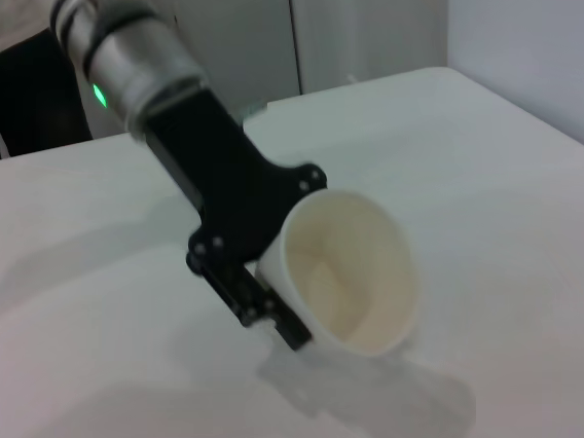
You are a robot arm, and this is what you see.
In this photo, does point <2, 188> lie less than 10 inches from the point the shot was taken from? No
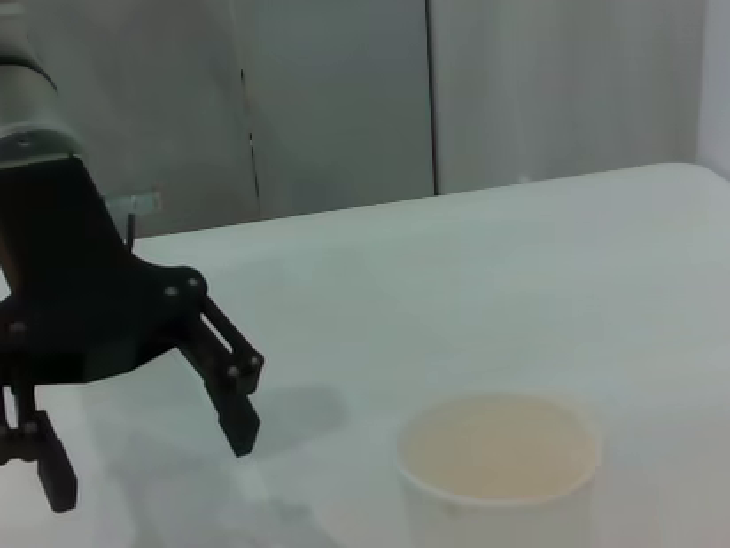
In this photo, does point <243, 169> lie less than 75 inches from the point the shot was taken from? Yes
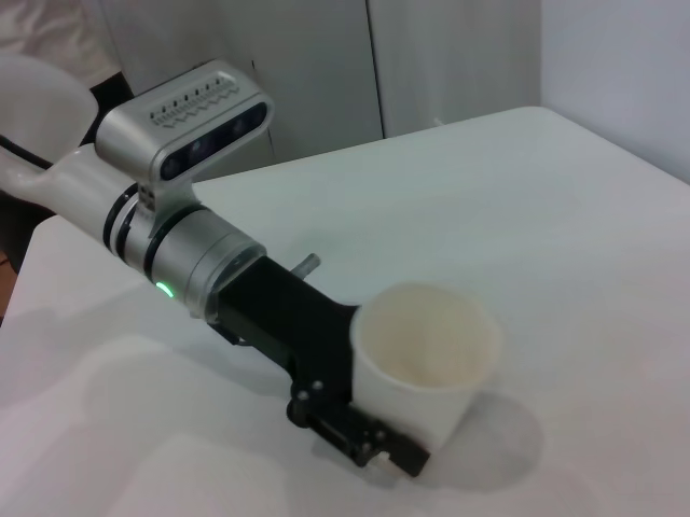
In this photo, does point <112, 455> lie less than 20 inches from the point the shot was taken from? Yes
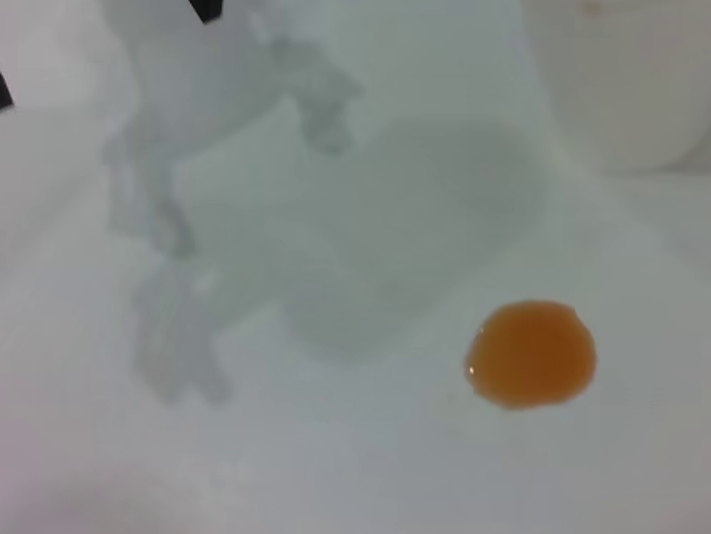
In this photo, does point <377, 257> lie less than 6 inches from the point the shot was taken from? No
